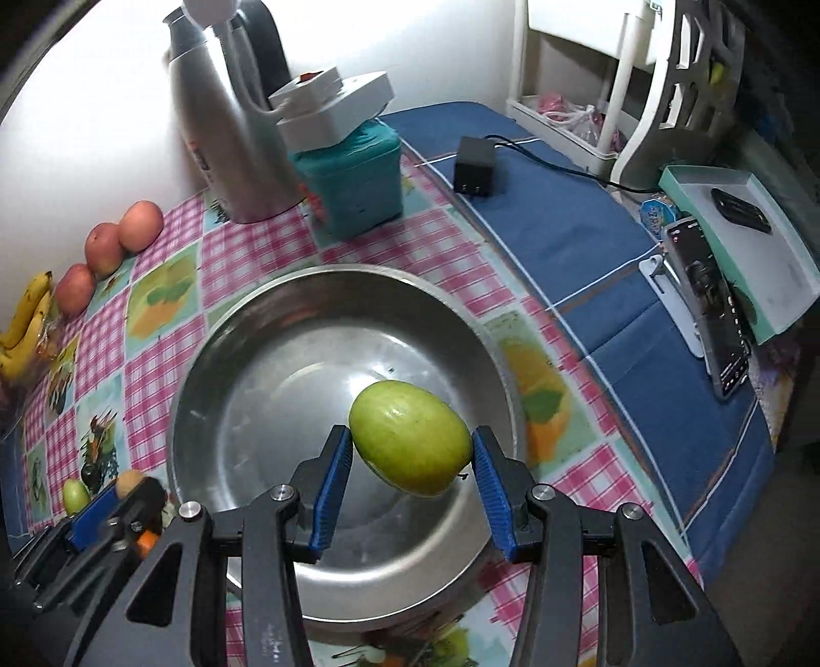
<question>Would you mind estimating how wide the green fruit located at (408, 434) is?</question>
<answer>The green fruit located at (408, 434): about 4.7 centimeters.</answer>
